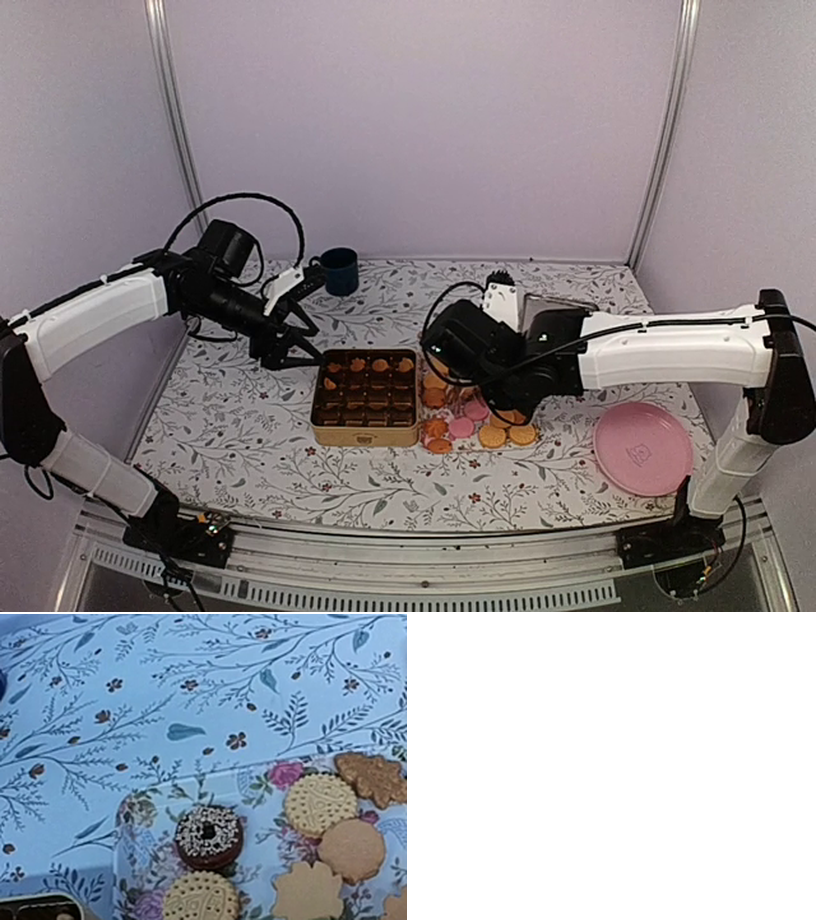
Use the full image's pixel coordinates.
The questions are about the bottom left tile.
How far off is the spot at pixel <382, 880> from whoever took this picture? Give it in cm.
About 28.5 cm.
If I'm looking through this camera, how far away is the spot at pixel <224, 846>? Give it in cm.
It's 30.4 cm away.
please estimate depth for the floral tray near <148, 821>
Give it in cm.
Approximately 34.9 cm.
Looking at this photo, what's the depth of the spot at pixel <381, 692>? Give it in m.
0.382 m, roughly.
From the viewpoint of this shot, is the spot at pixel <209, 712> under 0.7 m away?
yes
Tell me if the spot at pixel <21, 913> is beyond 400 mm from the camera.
no
